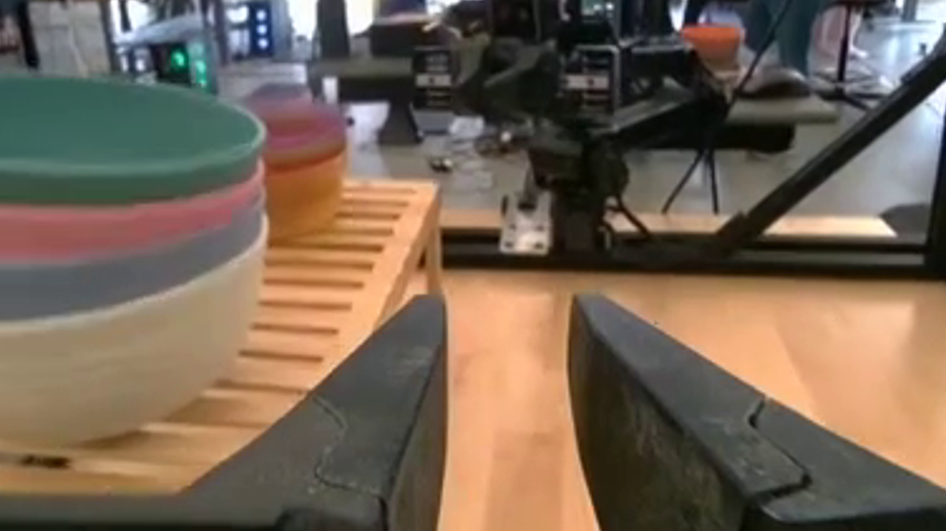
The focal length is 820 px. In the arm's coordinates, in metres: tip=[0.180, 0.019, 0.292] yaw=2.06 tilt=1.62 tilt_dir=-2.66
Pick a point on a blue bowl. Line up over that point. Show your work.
Blue bowl: at (41, 275)
Going straight down, the gripper lands: below the picture
Gap right in the picture ~ -0.135 m
Gap up in the picture ~ 0.133 m
Picture right, in the arm's axes = (cos(yaw), sin(yaw)) = (cos(2.06), sin(2.06)) = (-0.470, 0.883)
Picture up, in the arm's axes = (-sin(yaw), cos(yaw)) = (-0.883, -0.470)
Move = gap right * picture right + gap up * picture up = -0.135 * (-0.470, 0.883) + 0.133 * (-0.883, -0.470) = (-0.054, -0.182) m
New position = tip + move = (0.180, 0.019) + (-0.054, -0.182) = (0.126, -0.163) m
Length of the move = sqrt((-0.054)**2 + (-0.182)**2) = 0.190 m
Lined up before moving (within 0.02 m)? 0.190 >= 0.02, so no
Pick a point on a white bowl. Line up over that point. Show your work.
White bowl: at (71, 368)
Going straight down, the gripper lands: below the picture
Gap right in the picture ~ -0.135 m
Gap up in the picture ~ 0.138 m
Picture right, in the arm's axes = (cos(yaw), sin(yaw)) = (cos(2.06), sin(2.06)) = (-0.470, 0.883)
Picture up, in the arm's axes = (-sin(yaw), cos(yaw)) = (-0.883, -0.470)
Move = gap right * picture right + gap up * picture up = -0.135 * (-0.470, 0.883) + 0.138 * (-0.883, -0.470) = (-0.058, -0.184) m
New position = tip + move = (0.180, 0.019) + (-0.058, -0.184) = (0.122, -0.165) m
Length of the move = sqrt((-0.058)**2 + (-0.184)**2) = 0.193 m
Lined up before moving (within 0.02 m)? 0.193 >= 0.02, so no
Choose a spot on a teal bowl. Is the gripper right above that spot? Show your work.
Teal bowl: at (41, 139)
Going straight down, the gripper lands: below the picture
Gap right in the picture ~ -0.184 m
Gap up in the picture ~ 0.244 m
Picture right, in the arm's axes = (cos(yaw), sin(yaw)) = (cos(2.06), sin(2.06)) = (-0.470, 0.883)
Picture up, in the arm's axes = (-sin(yaw), cos(yaw)) = (-0.883, -0.470)
Move = gap right * picture right + gap up * picture up = -0.184 * (-0.470, 0.883) + 0.244 * (-0.883, -0.470) = (-0.129, -0.277) m
New position = tip + move = (0.180, 0.019) + (-0.129, -0.277) = (0.051, -0.258) m
Length of the move = sqrt((-0.129)**2 + (-0.277)**2) = 0.306 m
Lined up (within 0.02 m)? 0.306 >= 0.02, so no
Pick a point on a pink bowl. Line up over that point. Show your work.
Pink bowl: at (41, 220)
Going straight down, the gripper lands: below the picture
Gap right in the picture ~ -0.133 m
Gap up in the picture ~ 0.134 m
Picture right, in the arm's axes = (cos(yaw), sin(yaw)) = (cos(2.06), sin(2.06)) = (-0.470, 0.883)
Picture up, in the arm's axes = (-sin(yaw), cos(yaw)) = (-0.883, -0.470)
Move = gap right * picture right + gap up * picture up = -0.133 * (-0.470, 0.883) + 0.134 * (-0.883, -0.470) = (-0.056, -0.180) m
New position = tip + move = (0.180, 0.019) + (-0.056, -0.180) = (0.124, -0.161) m
Length of the move = sqrt((-0.056)**2 + (-0.180)**2) = 0.189 m
Lined up before moving (within 0.02 m)? 0.189 >= 0.02, so no
